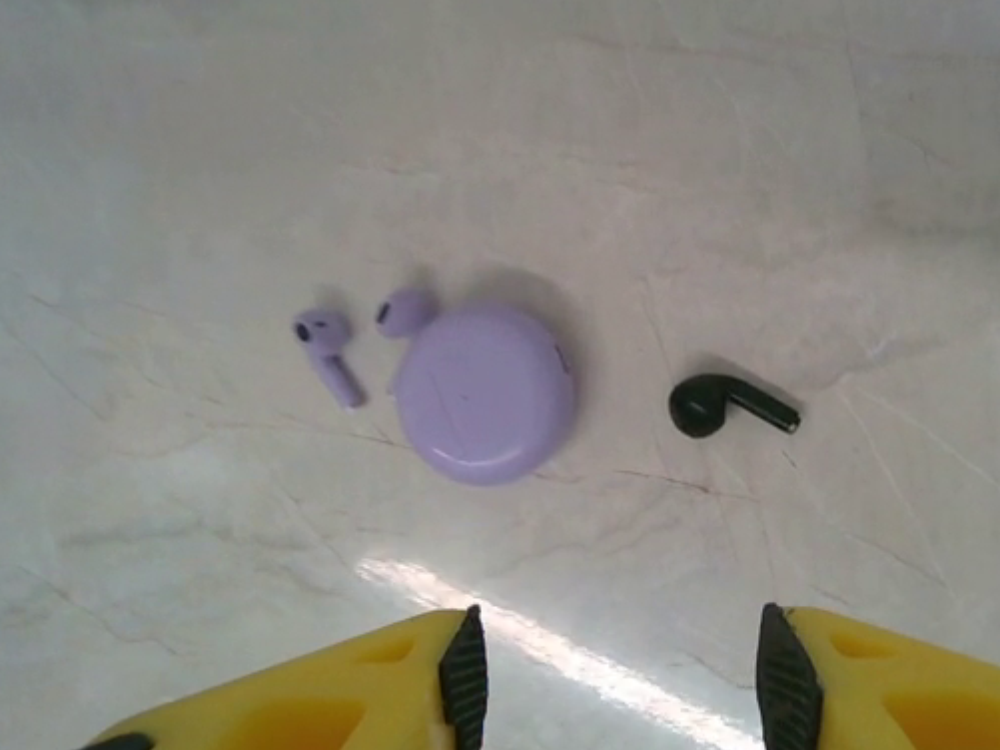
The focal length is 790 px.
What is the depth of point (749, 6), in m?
0.20
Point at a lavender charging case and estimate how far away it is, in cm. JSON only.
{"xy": [486, 395], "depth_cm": 20.3}
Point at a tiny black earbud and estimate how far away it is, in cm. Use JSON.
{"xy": [699, 399], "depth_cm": 19.7}
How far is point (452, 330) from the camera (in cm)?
20.7
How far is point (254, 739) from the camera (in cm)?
6.8
